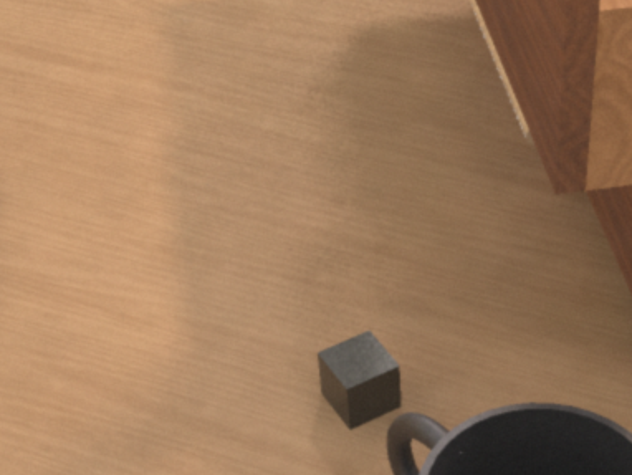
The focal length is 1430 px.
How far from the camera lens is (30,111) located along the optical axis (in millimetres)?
822

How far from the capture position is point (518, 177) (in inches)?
29.47

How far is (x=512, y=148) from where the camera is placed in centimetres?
76.8

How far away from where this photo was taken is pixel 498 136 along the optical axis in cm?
77.7

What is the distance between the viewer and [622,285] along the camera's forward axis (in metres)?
0.680

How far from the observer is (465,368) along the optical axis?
646 millimetres

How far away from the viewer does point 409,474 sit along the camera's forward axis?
0.557 m

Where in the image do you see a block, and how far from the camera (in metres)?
(359,379), 0.609 metres

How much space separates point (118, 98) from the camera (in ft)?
2.713
